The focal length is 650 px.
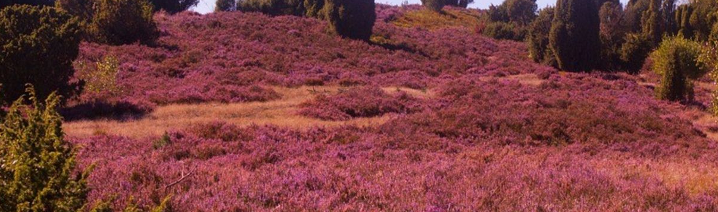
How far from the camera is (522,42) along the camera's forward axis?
202 ft

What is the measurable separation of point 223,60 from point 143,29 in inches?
296

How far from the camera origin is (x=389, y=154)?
14.4m

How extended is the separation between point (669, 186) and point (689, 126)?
1502 cm

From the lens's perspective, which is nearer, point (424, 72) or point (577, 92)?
point (577, 92)

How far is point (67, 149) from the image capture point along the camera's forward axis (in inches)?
199

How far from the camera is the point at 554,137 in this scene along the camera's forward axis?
19.1 meters

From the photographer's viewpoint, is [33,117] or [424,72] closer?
[33,117]

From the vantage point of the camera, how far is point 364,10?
50.5 m

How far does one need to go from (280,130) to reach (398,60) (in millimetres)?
25321

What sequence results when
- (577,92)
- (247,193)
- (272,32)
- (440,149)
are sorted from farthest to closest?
1. (272,32)
2. (577,92)
3. (440,149)
4. (247,193)

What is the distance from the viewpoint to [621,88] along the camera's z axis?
112 feet

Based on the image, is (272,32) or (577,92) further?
(272,32)

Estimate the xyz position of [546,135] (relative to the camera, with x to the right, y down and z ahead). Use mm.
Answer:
(5578, 887, 19098)

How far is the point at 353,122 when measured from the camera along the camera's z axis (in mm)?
21249

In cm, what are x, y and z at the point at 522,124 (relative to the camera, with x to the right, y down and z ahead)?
(516, 58, 2025)

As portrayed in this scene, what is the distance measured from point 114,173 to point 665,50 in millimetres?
33351

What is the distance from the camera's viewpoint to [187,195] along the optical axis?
25.9 ft

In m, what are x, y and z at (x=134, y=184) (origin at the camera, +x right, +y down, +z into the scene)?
(-3.03, 1.06, 8.85)

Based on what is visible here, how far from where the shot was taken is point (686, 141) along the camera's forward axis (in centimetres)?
1947

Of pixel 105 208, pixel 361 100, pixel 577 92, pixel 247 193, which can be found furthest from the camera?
pixel 577 92

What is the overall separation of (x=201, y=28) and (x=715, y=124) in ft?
116

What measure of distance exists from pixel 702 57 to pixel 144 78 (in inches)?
951
